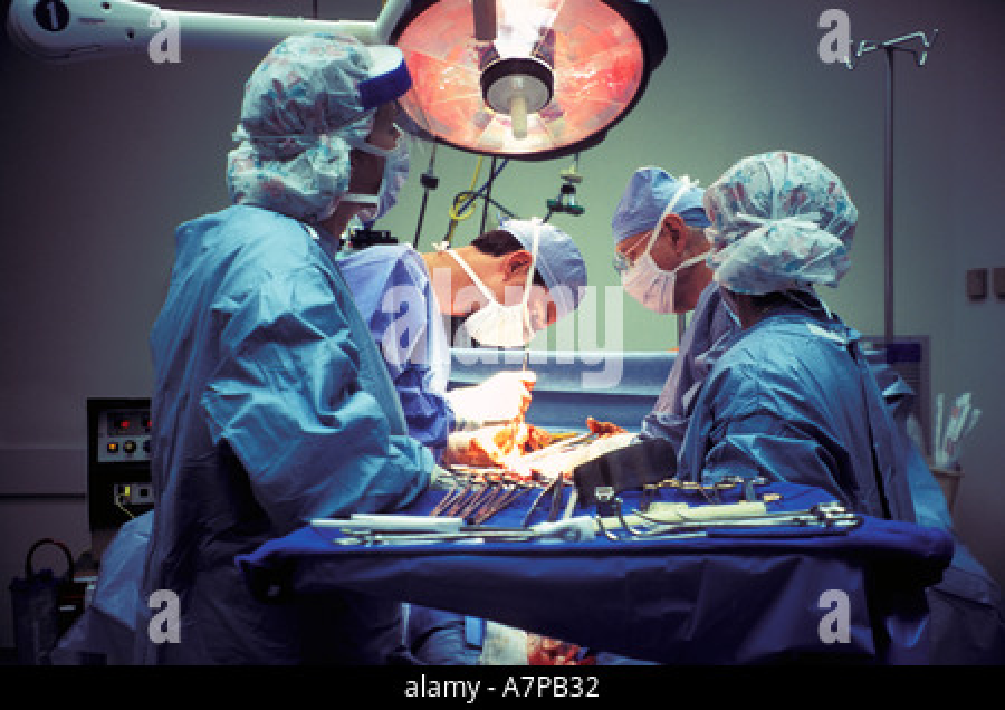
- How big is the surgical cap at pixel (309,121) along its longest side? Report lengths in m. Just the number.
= 0.23
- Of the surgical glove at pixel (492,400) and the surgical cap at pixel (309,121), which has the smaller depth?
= surgical cap
